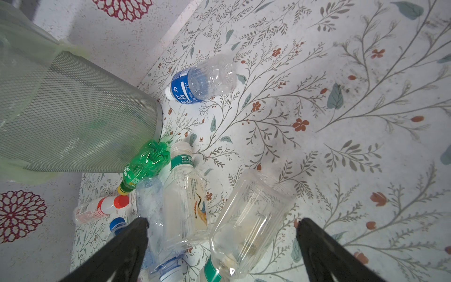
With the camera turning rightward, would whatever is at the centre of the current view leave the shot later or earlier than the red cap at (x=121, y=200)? later
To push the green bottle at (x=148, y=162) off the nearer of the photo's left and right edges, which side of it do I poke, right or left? right
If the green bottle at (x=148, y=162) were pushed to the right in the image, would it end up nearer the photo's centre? yes
